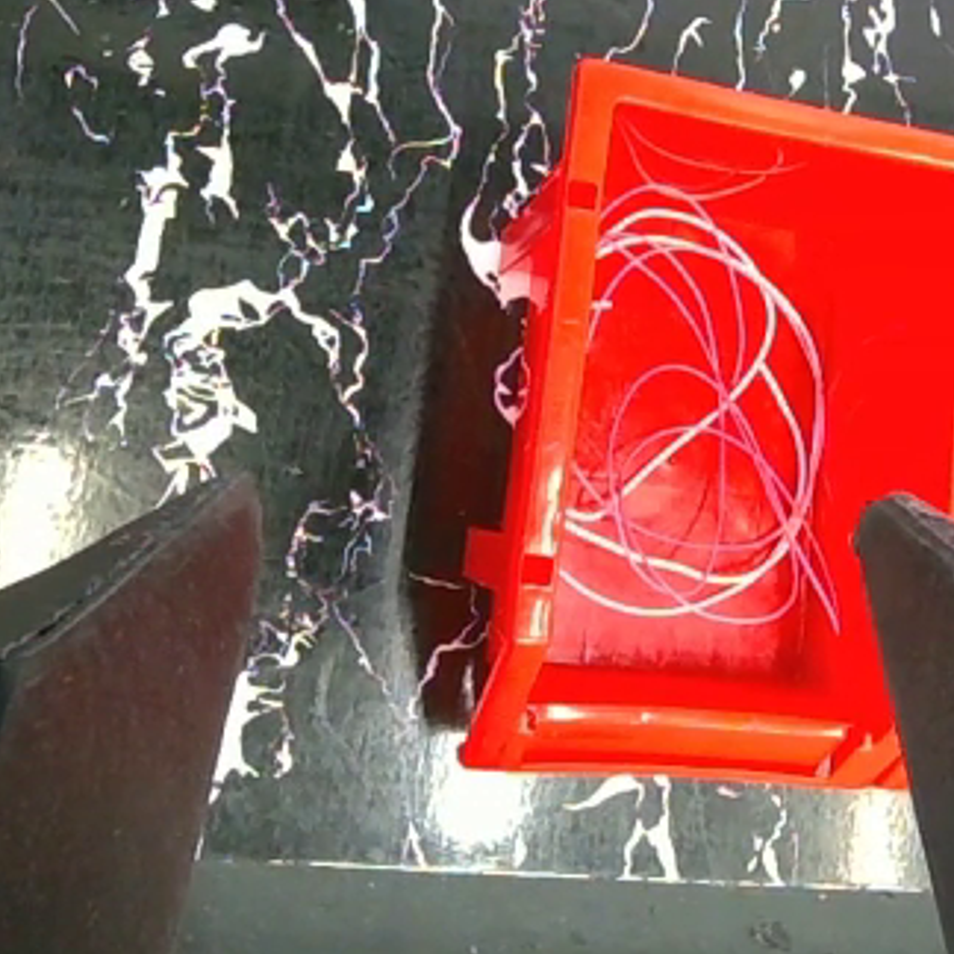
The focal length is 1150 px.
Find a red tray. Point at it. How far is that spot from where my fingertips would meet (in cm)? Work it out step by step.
Where the fingertips would meet: at (566, 519), depth: about 14.9 cm
Red tray: at (861, 219), depth: about 34.5 cm
Ahead = object depth - fingertip depth = 34.5 - 14.9 = 19.6 cm
Right of the fingertips: about 8.6 cm
Down from the fingertips: about -6.5 cm
Straight-line distance = sqrt(ahead^2 + right^2 + down^2) = sqrt(19.6^2 + 8.6^2 + (-6.5)^2) = 22.4 cm
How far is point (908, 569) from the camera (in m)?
0.136
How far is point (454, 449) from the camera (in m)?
0.339
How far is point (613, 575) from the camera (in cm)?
34.6
